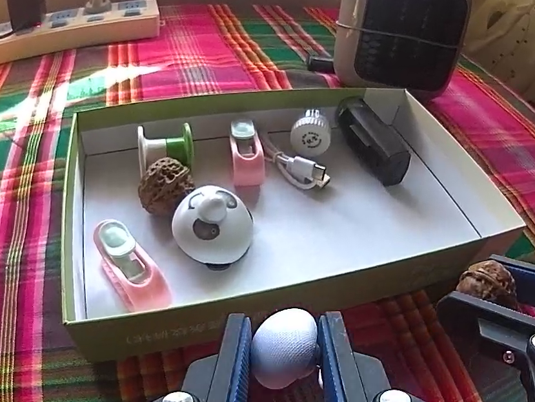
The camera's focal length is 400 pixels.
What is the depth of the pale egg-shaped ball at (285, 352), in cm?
11.8
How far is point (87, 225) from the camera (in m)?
0.198
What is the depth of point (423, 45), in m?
0.306
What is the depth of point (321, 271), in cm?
20.4
